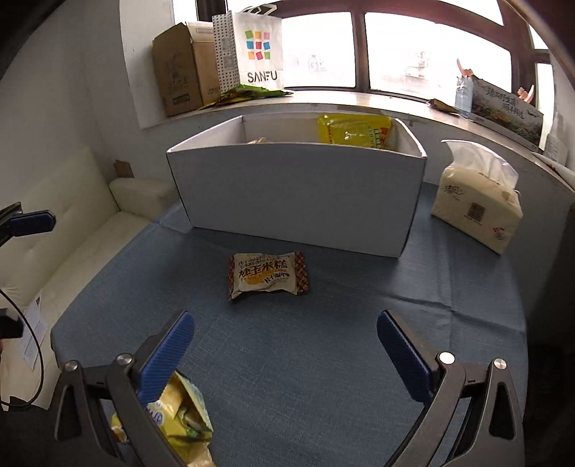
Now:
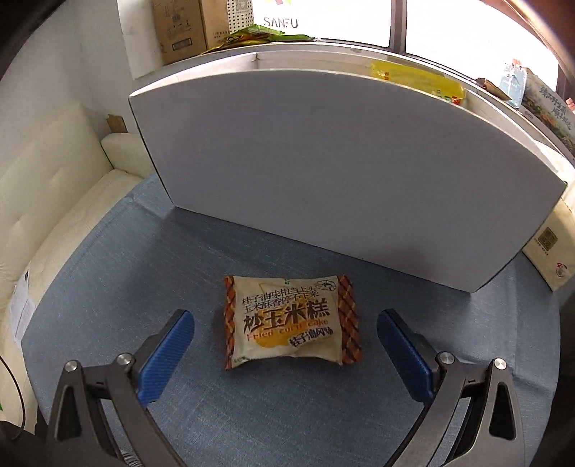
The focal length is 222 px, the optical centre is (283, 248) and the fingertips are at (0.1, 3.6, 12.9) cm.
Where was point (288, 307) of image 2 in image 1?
[263, 264]
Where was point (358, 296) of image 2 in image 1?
[309, 262]
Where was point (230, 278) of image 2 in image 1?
[232, 257]
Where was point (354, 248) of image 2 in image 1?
[311, 239]
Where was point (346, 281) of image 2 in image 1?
[300, 255]
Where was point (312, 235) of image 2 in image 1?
[283, 234]
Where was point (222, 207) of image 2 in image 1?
[226, 222]
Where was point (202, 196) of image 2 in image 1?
[213, 216]
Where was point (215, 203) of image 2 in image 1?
[221, 220]
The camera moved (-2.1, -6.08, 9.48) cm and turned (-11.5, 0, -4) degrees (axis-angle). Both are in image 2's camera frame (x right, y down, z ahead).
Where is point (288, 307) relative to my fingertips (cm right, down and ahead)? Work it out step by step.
Match in image 1: (263, 264)
Lens distortion: small
Corrected for the turn = (263, 264) rotated by (11.5, 0, 4) degrees = (263, 218)
Disparity in y = 218 − 307 = -89 px
Pixels from centre = 218 − 248 = -30 px
Depth = (focal length × move down − pixels from centre × move ahead) / disparity = (222 × (-6.08) − (-30) × 9.48) / (-89) = (-1349.76 − (-284.4)) / (-89) = -1065.36 / (-89) = 12.0 cm
Right of the camera = (x − centre x) × depth / focal length = (288 − 283) × 12.0 / 222 = 0.3 cm
Down from the camera = (y − centre y) × depth / focal length = (307 − 248) × 12.0 / 222 = 3.2 cm
From the fingertips = (right, down, depth) − fingertips = (0.3, 3.2, 12.0) − (0.1, 3.6, 12.9) = (0.2, -0.4, -0.9) cm
Would closing now pinch that exact spot? yes
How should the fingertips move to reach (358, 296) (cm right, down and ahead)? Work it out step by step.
Match in image 1: (309, 262)
Lens distortion: small
Corrected for the turn = (309, 262) rotated by (11.5, 0, 4) degrees = (310, 219)
Disparity in y = 219 − 296 = -77 px
Pixels from centre = 219 − 248 = -29 px
Depth = (focal length × move down − pixels from centre × move ahead) / disparity = (222 × (-6.08) − (-29) × 9.48) / (-77) = (-1349.76 − (-274.92)) / (-77) = -1074.84 / (-77) = 14.0 cm
Right of the camera ≈ 5.0 cm
Down from the camera ≈ 3.2 cm
From the fingertips = (right, down, depth) − fingertips = (5.0, 3.2, 14.0) − (0.1, 3.6, 12.9) = (4.9, -0.4, 1.1) cm
Would closing now pinch that exact spot? maybe
